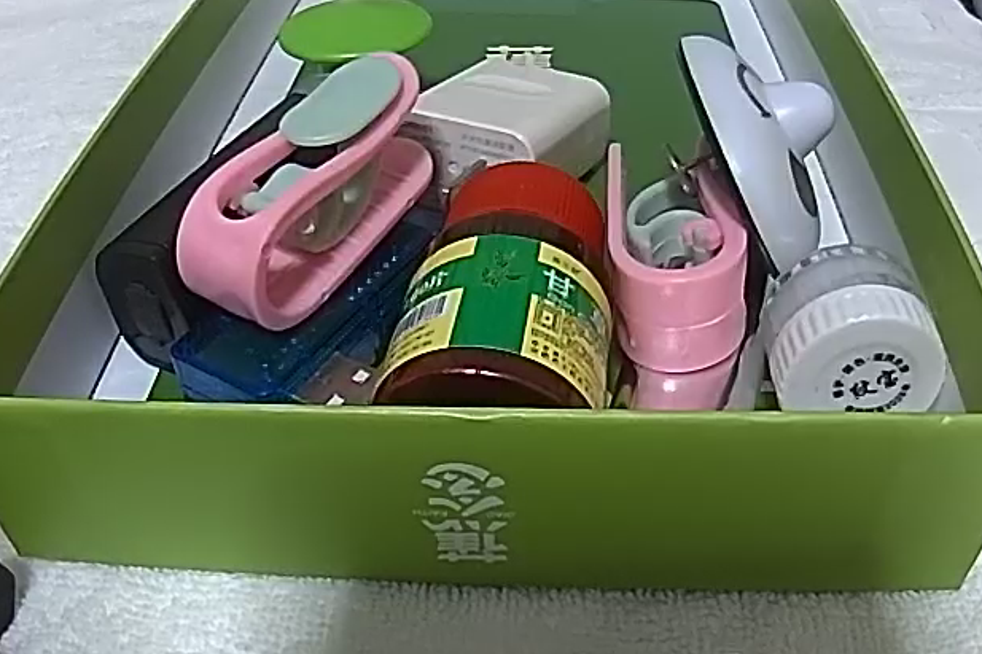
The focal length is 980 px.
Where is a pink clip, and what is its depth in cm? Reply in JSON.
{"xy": [231, 256], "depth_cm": 14.1}
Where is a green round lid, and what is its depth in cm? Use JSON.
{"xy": [347, 27], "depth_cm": 19.9}
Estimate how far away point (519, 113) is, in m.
0.18
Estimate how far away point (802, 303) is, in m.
0.14
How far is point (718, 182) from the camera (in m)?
0.15
